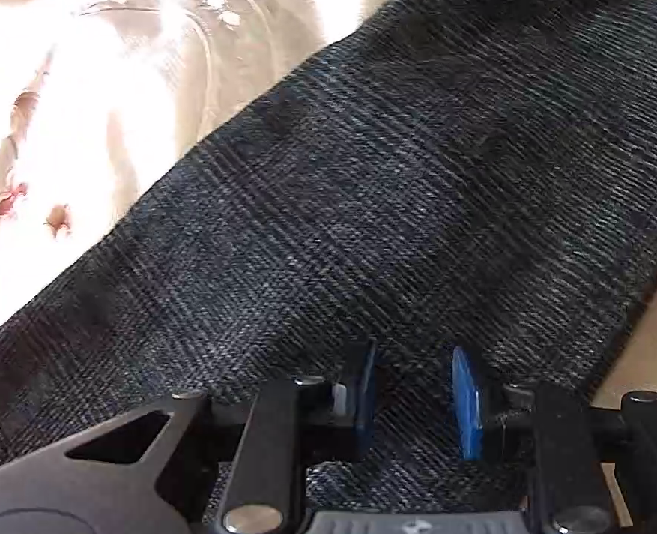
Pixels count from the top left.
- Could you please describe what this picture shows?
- A black robotic gripper with blue fingertip pads is positioned over dark checked fabric, with a shiny, clear plastic-like material at the upper left.
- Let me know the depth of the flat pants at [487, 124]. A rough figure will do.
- 173 mm.
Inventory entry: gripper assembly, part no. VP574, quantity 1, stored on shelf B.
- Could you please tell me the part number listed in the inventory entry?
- The part number listed is VP574.
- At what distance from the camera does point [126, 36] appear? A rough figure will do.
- 268 mm.
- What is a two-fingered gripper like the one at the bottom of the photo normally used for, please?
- Grasping and holding objects.
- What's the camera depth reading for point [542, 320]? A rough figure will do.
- 151 mm.
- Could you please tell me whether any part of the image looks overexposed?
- Yes, the upper left.
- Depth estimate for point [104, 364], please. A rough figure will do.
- 166 mm.
